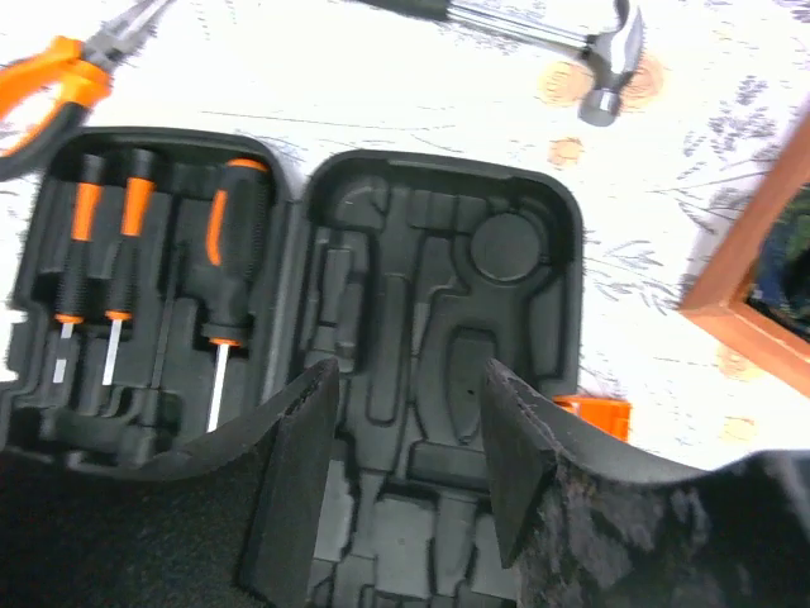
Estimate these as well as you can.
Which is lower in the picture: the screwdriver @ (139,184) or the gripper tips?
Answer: the gripper tips
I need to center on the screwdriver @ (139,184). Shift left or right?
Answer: left
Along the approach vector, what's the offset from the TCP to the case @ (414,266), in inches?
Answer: 4.2in
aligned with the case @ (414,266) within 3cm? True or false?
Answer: false
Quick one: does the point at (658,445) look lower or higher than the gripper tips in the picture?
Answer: lower
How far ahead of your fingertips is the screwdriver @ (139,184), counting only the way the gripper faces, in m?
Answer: 0.143m
